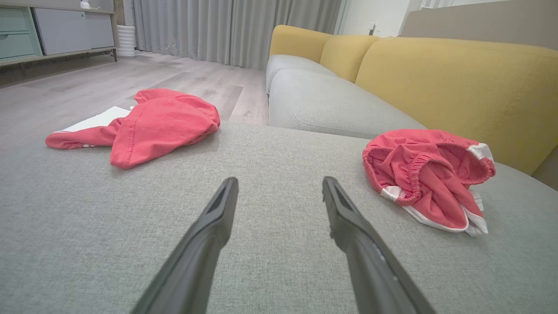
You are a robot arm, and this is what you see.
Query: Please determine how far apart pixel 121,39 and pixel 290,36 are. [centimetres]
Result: The actual distance between pixel 121,39 and pixel 290,36 is close to 203.9 cm.
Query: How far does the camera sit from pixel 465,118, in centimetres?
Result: The range from the camera to pixel 465,118 is 70.2 cm.
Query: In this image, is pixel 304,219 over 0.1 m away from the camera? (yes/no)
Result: Yes.
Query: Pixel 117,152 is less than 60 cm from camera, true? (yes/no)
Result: Yes.
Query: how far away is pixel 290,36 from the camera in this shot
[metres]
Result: From the viewpoint of this photo, pixel 290,36 is 2.529 m away.
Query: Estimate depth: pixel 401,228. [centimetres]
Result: Relative to the camera, pixel 401,228 sits at a depth of 23.5 cm.
